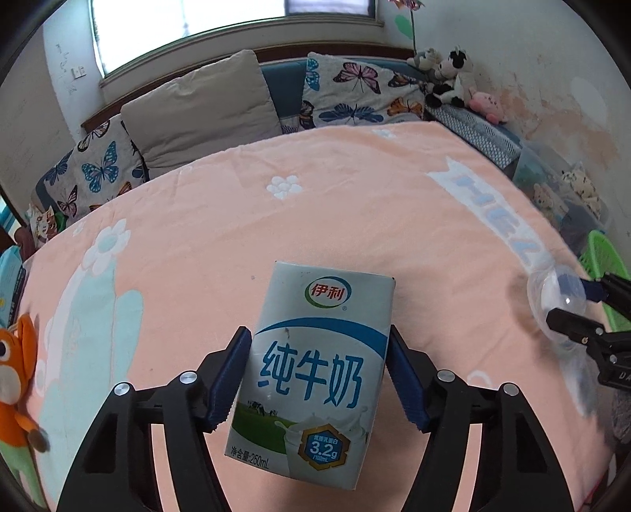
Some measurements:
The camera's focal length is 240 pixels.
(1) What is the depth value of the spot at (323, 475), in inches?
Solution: ~2.7 in.
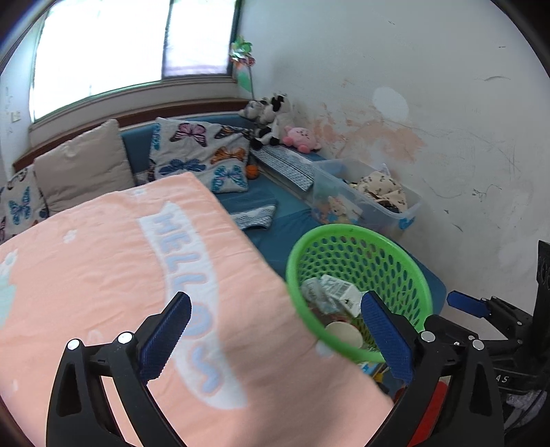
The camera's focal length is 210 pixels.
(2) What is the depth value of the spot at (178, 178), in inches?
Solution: ~19.6 in.
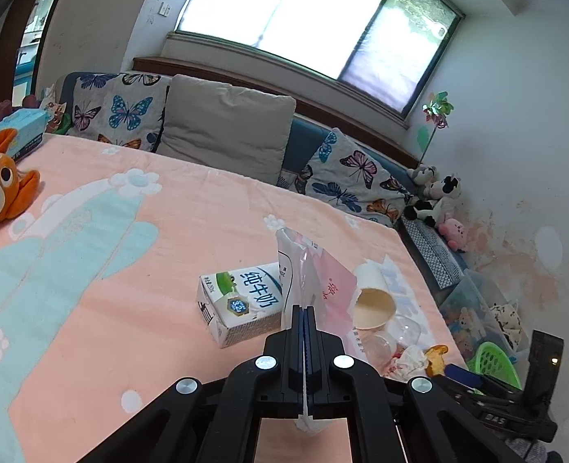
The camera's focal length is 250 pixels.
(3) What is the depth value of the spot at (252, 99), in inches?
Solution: ~39.3 in.
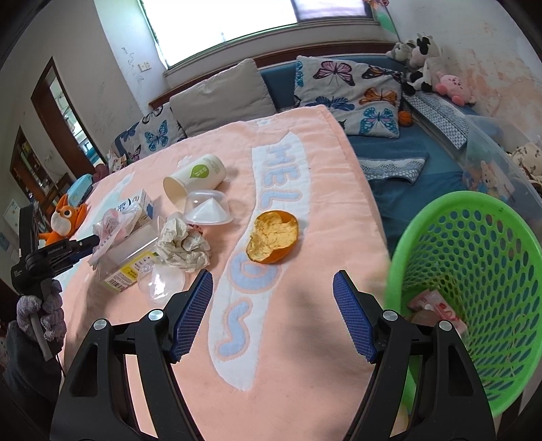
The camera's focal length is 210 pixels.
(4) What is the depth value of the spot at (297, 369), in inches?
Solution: ~5.3 in.
